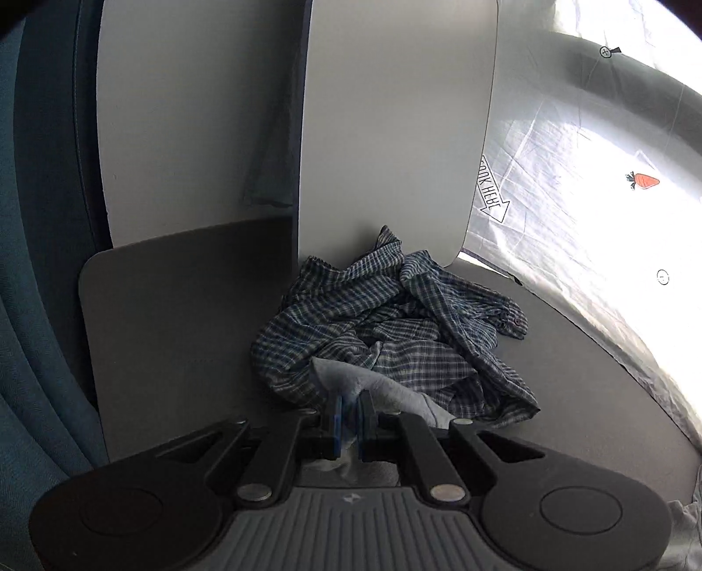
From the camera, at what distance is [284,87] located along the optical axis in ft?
0.969

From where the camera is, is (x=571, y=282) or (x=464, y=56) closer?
(x=464, y=56)

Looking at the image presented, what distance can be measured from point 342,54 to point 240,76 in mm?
112

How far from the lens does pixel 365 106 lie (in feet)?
1.033

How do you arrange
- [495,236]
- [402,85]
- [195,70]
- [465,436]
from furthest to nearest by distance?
1. [495,236]
2. [402,85]
3. [195,70]
4. [465,436]

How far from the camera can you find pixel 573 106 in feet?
1.345

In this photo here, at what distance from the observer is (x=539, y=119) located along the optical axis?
1.517 ft

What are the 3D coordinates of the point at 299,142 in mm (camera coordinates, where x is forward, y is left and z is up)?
(293, 52, 179)

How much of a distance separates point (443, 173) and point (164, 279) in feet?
1.454

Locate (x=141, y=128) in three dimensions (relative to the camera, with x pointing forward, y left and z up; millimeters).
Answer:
(253, 225, 207)

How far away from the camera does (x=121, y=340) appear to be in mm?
333

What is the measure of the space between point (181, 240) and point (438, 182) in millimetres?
385

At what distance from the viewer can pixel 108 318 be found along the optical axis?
13.49 inches

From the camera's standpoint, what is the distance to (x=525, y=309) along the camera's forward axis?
0.553 metres

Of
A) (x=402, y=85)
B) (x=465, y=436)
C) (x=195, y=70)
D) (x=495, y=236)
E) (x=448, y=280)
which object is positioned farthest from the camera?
(x=495, y=236)

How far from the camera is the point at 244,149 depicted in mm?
336

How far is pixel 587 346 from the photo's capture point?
0.508m

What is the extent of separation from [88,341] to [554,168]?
0.808 m

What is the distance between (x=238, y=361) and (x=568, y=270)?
61.9 centimetres

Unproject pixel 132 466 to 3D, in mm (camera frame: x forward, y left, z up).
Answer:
(60, 53, -35)

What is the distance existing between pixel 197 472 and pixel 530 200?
0.678 metres

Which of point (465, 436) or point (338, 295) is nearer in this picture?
point (465, 436)
